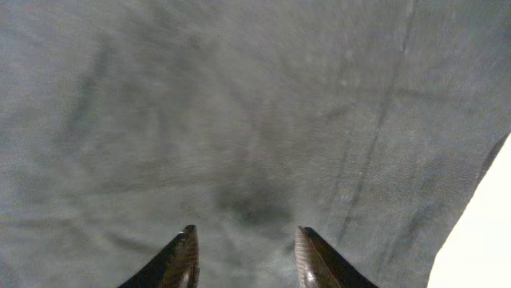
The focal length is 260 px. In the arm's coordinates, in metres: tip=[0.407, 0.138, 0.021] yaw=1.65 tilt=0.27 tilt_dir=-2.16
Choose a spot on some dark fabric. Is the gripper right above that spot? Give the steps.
Dark fabric: at (245, 118)
Going straight down, the gripper lands at: (267, 198)
Offset right in the picture ≈ -0.011 m
Offset up in the picture ≈ 0.039 m
Picture right, in the arm's axes = (cos(yaw), sin(yaw)) = (cos(1.65), sin(1.65)) = (-0.079, 0.997)
Picture up, in the arm's axes = (-sin(yaw), cos(yaw)) = (-0.997, -0.079)
Move = offset right × picture right + offset up × picture up = -0.011 × (-0.079, 0.997) + 0.039 × (-0.997, -0.079) = (-0.038, -0.014) m
Target = tip + move = (0.407, 0.138) + (-0.038, -0.014) = (0.369, 0.124) m
Distance to move = √((-0.038)² + (-0.014)²) = 0.040 m
Lined up (within 0.02 m)? 0.040 ≥ 0.02, so no
